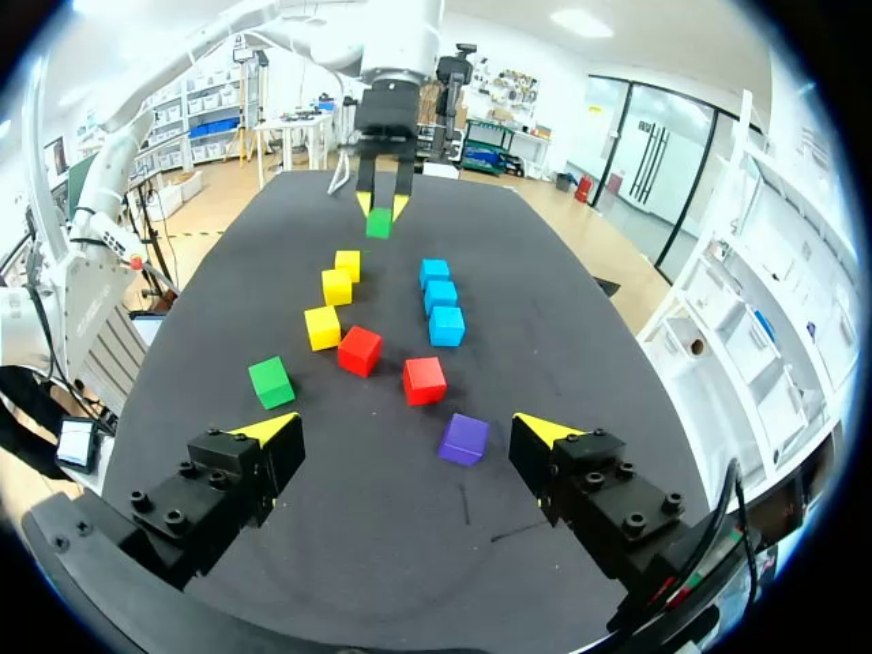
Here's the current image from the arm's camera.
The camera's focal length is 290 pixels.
In the depth comparison of the purple cube at (465,439) and the blue cube at (446,319), the closer one is the purple cube.
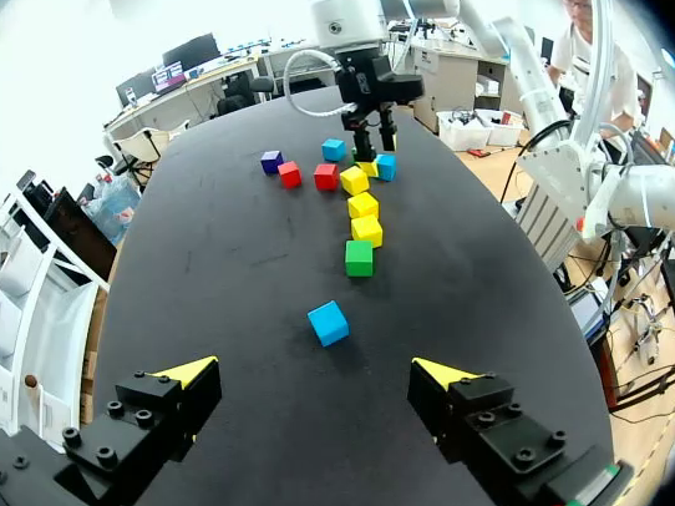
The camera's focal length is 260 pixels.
In the depth comparison of the blue cube at (330,325) and the yellow cube at (366,228), the closer one is the blue cube.
